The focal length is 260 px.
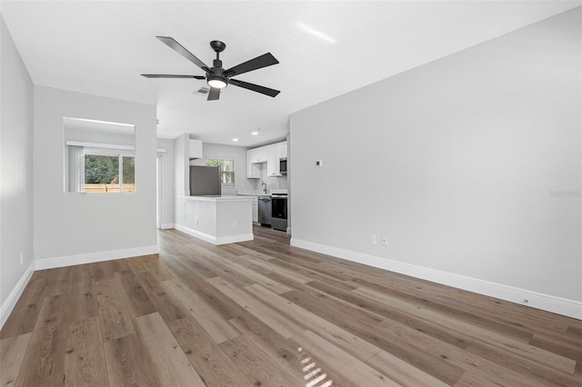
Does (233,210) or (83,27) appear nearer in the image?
(83,27)

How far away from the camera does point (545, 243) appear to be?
7.44 feet

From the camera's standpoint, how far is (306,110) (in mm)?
4605

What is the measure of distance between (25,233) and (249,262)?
2.67m

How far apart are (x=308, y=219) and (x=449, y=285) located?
7.63ft

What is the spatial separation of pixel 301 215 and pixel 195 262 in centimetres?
195

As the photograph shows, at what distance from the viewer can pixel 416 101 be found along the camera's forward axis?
308 centimetres

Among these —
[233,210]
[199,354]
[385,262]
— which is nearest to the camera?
[199,354]

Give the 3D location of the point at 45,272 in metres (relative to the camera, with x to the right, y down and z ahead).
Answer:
(-3.20, 1.04, 3.34)

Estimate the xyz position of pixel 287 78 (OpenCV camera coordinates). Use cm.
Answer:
(-4, -151, 336)

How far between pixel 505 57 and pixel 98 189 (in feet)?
17.7

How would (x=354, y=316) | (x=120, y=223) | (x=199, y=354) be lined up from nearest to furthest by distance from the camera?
(x=199, y=354) → (x=354, y=316) → (x=120, y=223)

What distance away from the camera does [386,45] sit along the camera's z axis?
261 centimetres

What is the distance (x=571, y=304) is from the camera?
2.14 metres

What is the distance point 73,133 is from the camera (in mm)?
3799

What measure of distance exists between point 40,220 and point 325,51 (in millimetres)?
4319

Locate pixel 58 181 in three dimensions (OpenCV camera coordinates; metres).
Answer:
(-3.33, -0.18, 3.66)

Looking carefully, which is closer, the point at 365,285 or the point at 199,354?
the point at 199,354

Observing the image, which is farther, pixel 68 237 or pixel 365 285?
pixel 68 237

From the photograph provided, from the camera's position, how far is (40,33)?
2.37 meters

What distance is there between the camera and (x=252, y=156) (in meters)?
8.27

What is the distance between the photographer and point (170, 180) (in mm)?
7227

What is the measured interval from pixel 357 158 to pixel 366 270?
1.58 metres
